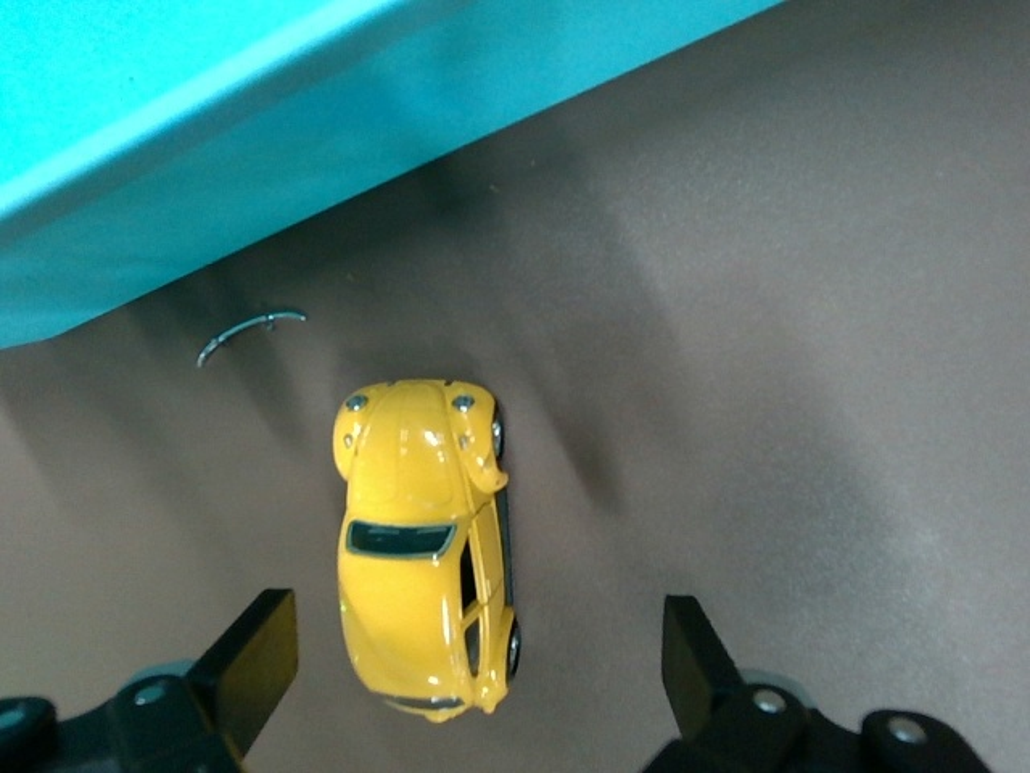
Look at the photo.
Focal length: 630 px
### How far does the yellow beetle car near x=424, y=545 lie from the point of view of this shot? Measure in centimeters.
16.7 cm

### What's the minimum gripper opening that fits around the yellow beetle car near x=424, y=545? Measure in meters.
0.050 m

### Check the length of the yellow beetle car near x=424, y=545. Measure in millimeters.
100 mm

